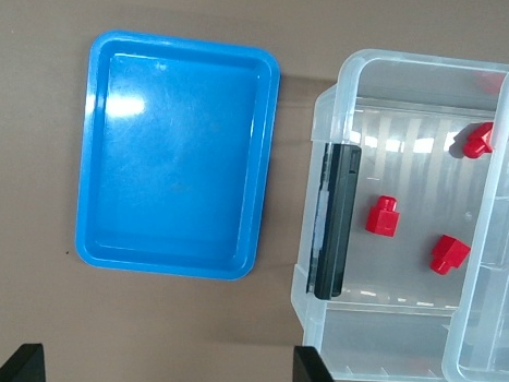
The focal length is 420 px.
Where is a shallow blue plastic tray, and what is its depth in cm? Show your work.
Position in the image: (178, 127)
Endpoints: (159, 271), (188, 40)
Span in the image = sqrt((188 - 159)**2 + (271 - 40)**2) = 233 px
Physical span ~ 33.0 cm
Depth = focal length * physical span / span in the image = 420 * 33.0 / 233 = 59.5 cm
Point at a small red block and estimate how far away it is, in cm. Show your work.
Position in the image: (479, 145)
Endpoints: (477, 128), (477, 157)
Span in the image = 157 - 128 = 29 px
Physical span ~ 4.4 cm
Depth = focal length * physical span / span in the image = 420 * 4.4 / 29 = 63.7 cm
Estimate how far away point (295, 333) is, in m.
0.677
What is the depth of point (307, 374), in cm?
12.8
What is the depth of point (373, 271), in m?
0.661
